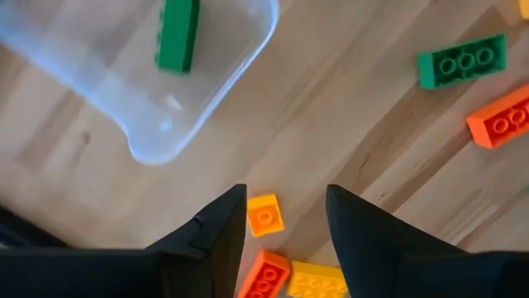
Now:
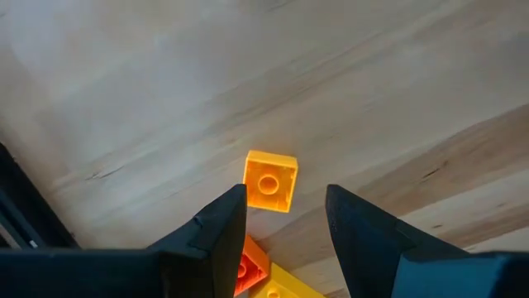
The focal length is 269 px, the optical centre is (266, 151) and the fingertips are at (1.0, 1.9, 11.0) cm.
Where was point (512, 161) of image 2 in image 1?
[406, 138]
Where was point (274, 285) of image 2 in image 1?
[297, 274]
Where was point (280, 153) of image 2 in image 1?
[264, 194]
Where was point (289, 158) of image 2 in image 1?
[271, 196]
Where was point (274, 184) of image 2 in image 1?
[268, 216]
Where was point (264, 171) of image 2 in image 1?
[258, 211]
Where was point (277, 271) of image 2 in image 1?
[297, 265]
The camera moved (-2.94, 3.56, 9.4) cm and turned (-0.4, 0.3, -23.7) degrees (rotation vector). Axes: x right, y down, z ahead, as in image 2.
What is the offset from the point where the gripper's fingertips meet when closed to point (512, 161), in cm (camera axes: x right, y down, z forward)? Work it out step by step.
Match in image 1: (406, 138)
Lens distortion: small
Corrected for the turn = (406, 138) rotated by (0.4, -0.3, 23.7) degrees = (398, 193)
Disparity in x = 398 - 512 = -114 px
Pixels from centre = 398 - 266 = 132 px
Depth = (focal length * move right - pixels from centre * move ahead) / disparity = (269 * (-2.94) - 132 * 9.4) / (-114) = (-790.86 - 1240.8) / (-114) = -2031.66 / (-114) = 17.8 cm
Right of the camera ≈ 16.5 cm
Down from the camera ≈ 0.7 cm
From the fingertips = (right, down, depth) - fingertips = (16.5, 0.7, 17.8) - (1.0, 1.9, 11.0) = (15.5, -1.2, 6.8) cm
Would the fingertips close on that exact spot? no
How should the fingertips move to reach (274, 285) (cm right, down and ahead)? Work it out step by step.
Match in image 1: (297, 274)
Lens distortion: small
Corrected for the turn = (297, 274) rotated by (0.4, -0.3, 23.7) degrees = (244, 274)
Disparity in x = 244 - 274 = -30 px
Pixels from centre = 244 - 266 = -22 px
Depth = (focal length * move right - pixels from centre * move ahead) / disparity = (269 * (-2.94) - (-22) * 9.4) / (-30) = (-790.86 - (-206.8)) / (-30) = -584.06 / (-30) = 19.5 cm
Right of the camera = (x - centre x) * depth / focal length = (274 - 266) * 19.5 / 269 = 0.6 cm
Down from the camera = (y - centre y) * depth / focal length = (285 - 151) * 19.5 / 269 = 9.7 cm
From the fingertips = (right, down, depth) - fingertips = (0.6, 9.7, 19.5) - (1.0, 1.9, 11.0) = (-0.4, 7.8, 8.5) cm
Would the fingertips close on that exact spot? no
